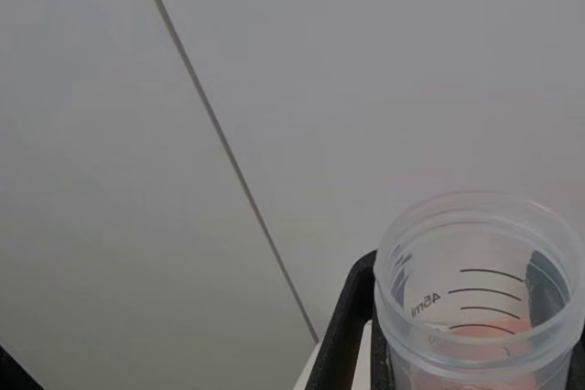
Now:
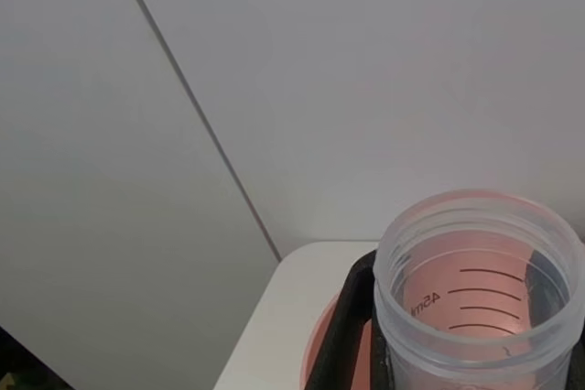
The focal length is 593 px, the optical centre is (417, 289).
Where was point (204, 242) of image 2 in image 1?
[252, 321]
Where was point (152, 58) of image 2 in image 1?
[224, 165]
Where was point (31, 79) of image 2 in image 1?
[116, 178]
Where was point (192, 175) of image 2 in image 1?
[248, 262]
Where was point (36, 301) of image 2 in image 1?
[86, 369]
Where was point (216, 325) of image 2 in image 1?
out of view
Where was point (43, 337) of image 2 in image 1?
out of view
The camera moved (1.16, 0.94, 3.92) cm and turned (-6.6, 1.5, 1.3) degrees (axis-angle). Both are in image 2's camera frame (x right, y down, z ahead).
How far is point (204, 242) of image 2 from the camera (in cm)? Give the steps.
In image 1: (252, 321)
Lens distortion: small
Without the rotation = (252, 321) rotated by (6.6, -1.5, -1.3) degrees = (235, 257)
Disparity in x = 235 - 204 = 31 px
Pixels from centre = 235 - 417 = -182 px
Depth = (focal length * move right - pixels from centre * move ahead) / disparity = (593 * 1.16 - (-182) * 3.92) / 31 = (687.88 - (-713.44)) / 31 = 1401.32 / 31 = 45.2 cm
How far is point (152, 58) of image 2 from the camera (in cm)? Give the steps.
In image 1: (224, 165)
Lens distortion: small
Without the rotation = (224, 165) rotated by (6.6, -1.5, -1.3) degrees = (197, 95)
Disparity in x = 197 - 152 = 45 px
Pixels from centre = 197 - 417 = -220 px
Depth = (focal length * move right - pixels from centre * move ahead) / disparity = (593 * 1.16 - (-220) * 3.92) / 45 = (687.88 - (-862.4)) / 45 = 1550.28 / 45 = 34.5 cm
